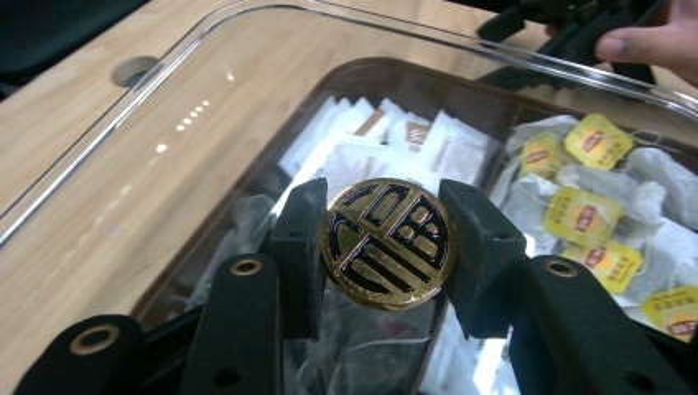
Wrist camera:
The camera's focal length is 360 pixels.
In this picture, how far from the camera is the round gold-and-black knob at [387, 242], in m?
I'd estimate 0.089 meters.
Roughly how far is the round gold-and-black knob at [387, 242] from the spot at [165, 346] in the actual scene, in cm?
Approximately 5.2 centimeters.
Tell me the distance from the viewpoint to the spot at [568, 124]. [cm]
About 22.1 centimeters.
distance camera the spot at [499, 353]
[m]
About 0.161 meters.
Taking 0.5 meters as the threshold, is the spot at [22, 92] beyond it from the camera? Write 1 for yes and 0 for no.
0
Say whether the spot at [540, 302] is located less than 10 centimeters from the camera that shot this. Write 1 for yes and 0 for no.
1
